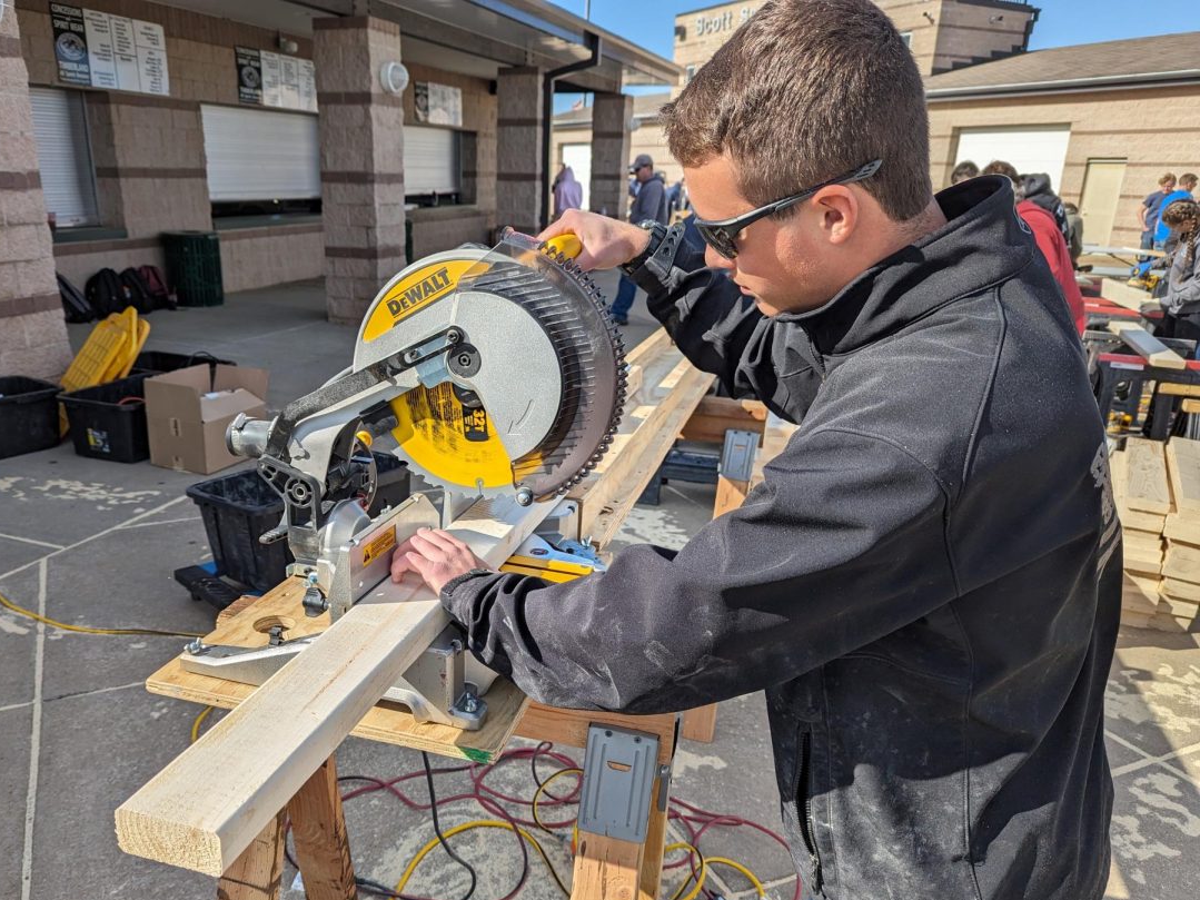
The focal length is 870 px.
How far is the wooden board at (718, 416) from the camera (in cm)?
381.6
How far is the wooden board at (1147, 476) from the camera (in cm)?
431.6
